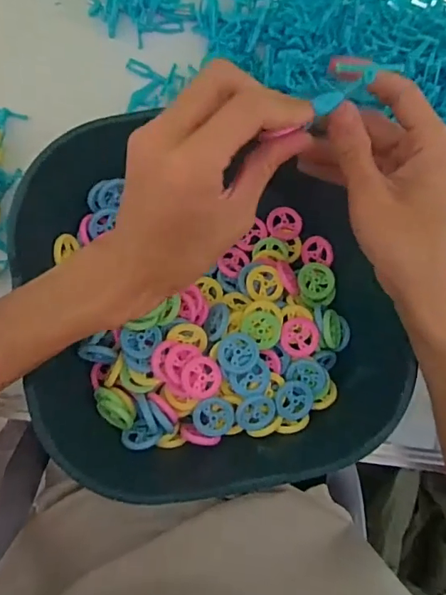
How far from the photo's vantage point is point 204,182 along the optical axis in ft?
0.699

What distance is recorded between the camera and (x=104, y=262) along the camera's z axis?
24.7 centimetres

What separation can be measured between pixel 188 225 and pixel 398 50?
28.7cm

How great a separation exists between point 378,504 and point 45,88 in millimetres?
669

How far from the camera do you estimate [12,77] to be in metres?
0.403

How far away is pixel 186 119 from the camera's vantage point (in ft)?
0.675

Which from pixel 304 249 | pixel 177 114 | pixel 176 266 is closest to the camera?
pixel 177 114

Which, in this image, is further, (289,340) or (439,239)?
(289,340)

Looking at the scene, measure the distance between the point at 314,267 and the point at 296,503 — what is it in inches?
8.10

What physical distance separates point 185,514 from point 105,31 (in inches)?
17.15

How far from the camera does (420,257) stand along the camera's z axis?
250 millimetres

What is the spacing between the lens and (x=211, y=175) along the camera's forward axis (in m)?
0.213

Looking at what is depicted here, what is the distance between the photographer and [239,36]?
1.310 ft

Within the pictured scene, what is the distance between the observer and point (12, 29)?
41.0 cm

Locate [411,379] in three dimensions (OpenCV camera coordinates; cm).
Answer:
(12.3, 5.4, 30.8)

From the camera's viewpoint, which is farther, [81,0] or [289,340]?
[81,0]

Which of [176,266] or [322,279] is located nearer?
[176,266]

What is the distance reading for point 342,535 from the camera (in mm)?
382

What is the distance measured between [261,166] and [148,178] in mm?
60

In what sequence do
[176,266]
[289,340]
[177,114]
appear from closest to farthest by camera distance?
[177,114], [176,266], [289,340]

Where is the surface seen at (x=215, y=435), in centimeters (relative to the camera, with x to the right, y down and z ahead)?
(-0.5, 10.1, 34.6)

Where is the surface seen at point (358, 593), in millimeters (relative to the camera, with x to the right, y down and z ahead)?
(102, 222, 357)

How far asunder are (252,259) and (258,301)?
4.5cm
